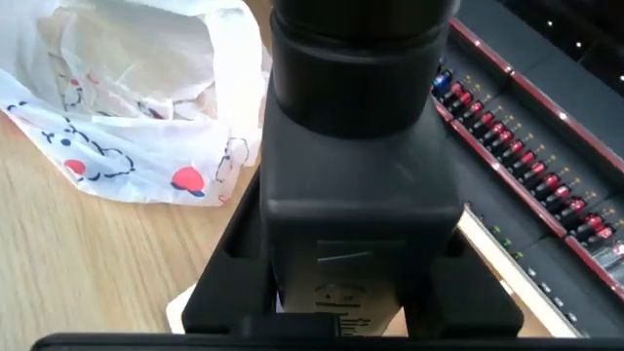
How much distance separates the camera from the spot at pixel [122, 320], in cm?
20.0 cm
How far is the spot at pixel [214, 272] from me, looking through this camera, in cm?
7.5 cm
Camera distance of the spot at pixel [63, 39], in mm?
337 mm
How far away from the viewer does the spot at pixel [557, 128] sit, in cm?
193.2 cm
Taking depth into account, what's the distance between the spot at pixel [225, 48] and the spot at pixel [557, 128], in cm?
221.5 cm
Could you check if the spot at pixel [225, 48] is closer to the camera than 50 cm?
Yes
